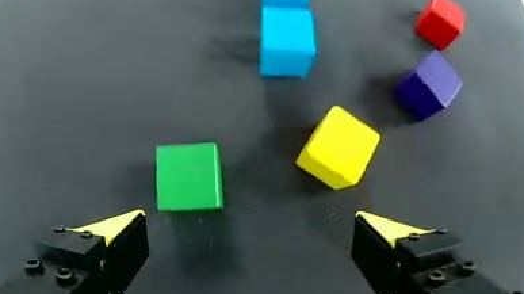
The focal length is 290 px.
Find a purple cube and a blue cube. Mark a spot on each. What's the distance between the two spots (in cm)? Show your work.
Purple cube: at (429, 88), depth ~ 15.0 cm
Blue cube: at (287, 48), depth ~ 15.6 cm
Gap in the image plane ~ 9.2 cm
Depth gap = 15.6 - 15.0 = 0.6 cm
Distance = sqrt(gap in the image plane**2 + depth gap**2) = sqrt(9.2**2 + 0.6**2) = 9.2 cm
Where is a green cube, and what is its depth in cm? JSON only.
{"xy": [188, 167], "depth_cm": 13.3}
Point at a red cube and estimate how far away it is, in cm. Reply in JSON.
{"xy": [442, 21], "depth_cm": 17.4}
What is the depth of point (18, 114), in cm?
16.7
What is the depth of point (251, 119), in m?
0.172
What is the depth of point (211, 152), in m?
0.136
